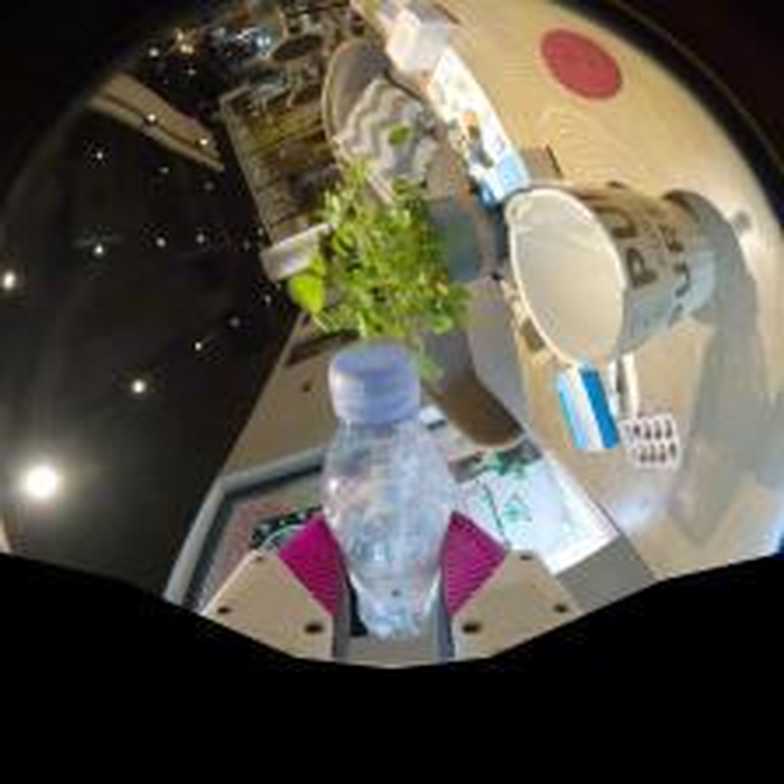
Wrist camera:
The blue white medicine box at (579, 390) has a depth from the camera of 11.9 inches.
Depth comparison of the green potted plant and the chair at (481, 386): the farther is the chair.
